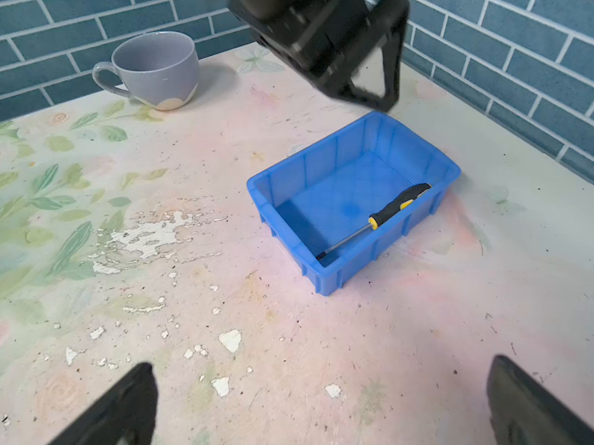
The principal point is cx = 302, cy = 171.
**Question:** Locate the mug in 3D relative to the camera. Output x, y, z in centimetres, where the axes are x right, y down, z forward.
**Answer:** (-23.0, -13.7, 47.7)

